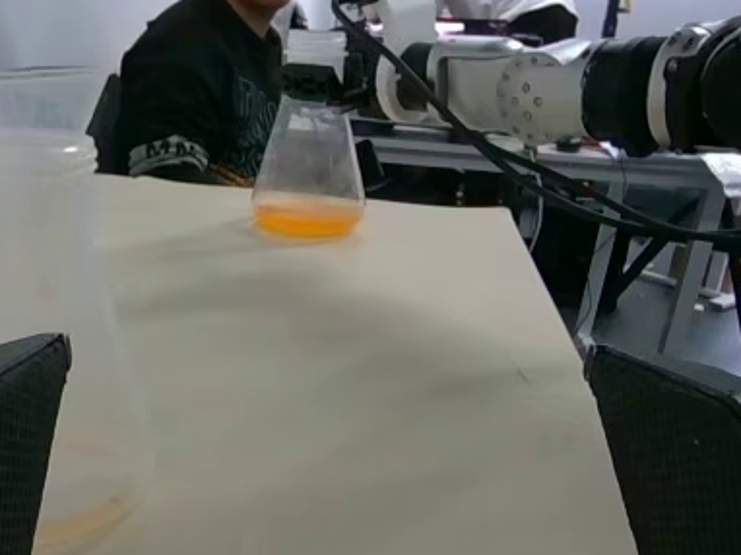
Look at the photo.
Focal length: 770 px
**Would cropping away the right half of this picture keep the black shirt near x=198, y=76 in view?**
yes

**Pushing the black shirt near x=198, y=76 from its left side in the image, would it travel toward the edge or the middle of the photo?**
the middle

